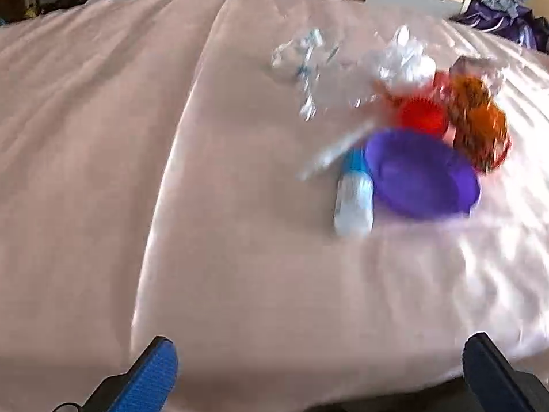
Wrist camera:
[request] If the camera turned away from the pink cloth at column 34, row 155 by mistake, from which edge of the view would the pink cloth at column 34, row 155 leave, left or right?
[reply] left
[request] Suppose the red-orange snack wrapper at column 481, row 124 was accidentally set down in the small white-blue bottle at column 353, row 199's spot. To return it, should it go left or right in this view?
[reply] right
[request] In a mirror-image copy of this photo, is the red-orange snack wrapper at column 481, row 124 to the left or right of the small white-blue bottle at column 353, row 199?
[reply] left
